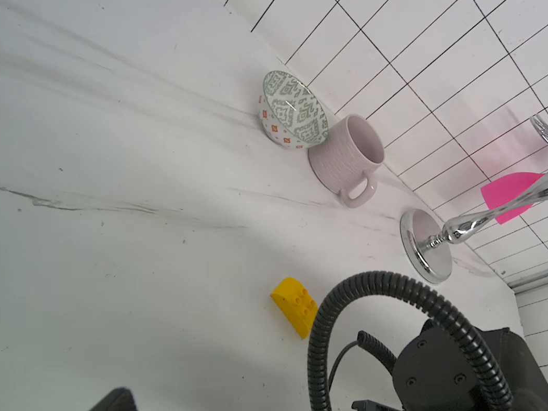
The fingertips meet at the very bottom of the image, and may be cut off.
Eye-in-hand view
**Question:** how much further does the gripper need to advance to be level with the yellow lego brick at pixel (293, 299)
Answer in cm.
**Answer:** 24.8 centimetres or so.

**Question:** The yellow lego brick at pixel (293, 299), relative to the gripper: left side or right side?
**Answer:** Should be left.

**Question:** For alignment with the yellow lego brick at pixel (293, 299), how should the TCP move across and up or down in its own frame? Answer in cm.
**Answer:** It's 3.6 centimetres to the left and 17.7 centimetres down.

